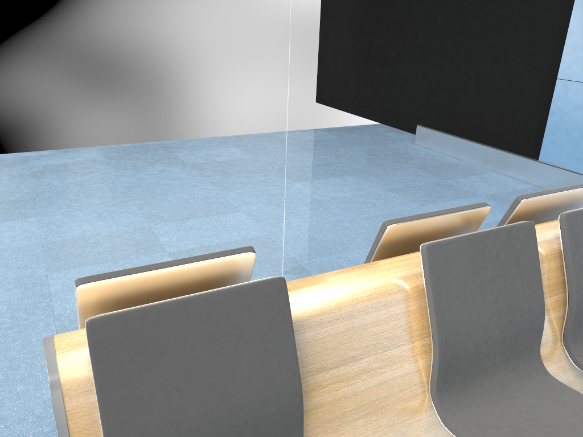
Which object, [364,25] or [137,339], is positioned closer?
[137,339]

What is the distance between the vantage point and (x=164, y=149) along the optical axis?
19.2 ft

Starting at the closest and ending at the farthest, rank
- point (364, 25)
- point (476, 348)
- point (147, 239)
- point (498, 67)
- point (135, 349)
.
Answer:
point (135, 349) → point (476, 348) → point (147, 239) → point (498, 67) → point (364, 25)

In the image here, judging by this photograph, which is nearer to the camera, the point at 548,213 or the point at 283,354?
the point at 283,354

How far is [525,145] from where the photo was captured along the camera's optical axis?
18.1ft

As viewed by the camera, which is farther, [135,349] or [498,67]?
[498,67]

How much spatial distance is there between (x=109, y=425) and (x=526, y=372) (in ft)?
4.51

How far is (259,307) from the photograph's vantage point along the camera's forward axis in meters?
1.28

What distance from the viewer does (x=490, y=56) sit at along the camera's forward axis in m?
5.75

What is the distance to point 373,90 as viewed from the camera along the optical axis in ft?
25.4

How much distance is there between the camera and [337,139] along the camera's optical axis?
21.8ft

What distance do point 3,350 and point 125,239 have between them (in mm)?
1279

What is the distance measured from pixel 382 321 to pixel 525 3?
16.5ft

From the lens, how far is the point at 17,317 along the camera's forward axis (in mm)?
2646

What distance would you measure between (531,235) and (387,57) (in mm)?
6123

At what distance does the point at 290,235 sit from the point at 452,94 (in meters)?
3.71

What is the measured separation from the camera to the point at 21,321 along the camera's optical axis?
103 inches

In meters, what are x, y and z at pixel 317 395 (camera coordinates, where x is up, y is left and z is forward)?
(-0.50, -0.07, 1.43)

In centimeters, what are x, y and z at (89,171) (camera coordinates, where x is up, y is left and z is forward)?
(46, 200, 499)

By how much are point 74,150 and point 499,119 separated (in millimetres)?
4829

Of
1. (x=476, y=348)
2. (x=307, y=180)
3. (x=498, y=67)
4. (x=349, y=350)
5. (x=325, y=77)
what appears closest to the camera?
(x=349, y=350)

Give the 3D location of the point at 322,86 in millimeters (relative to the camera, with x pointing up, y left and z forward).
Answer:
(2352, -554, 9010)

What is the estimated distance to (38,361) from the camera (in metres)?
2.33
